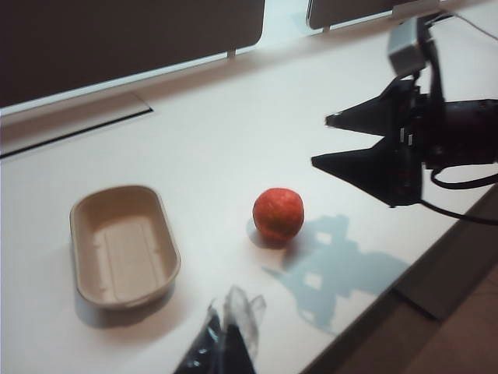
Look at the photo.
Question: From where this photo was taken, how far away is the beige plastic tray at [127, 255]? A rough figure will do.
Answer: about 19 in

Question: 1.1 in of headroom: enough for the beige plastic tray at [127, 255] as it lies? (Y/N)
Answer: N

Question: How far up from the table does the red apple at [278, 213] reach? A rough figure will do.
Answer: about 3 in

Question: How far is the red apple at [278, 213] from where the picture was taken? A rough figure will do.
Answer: about 18 in

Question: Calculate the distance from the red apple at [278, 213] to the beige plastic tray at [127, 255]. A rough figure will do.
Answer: about 8 in

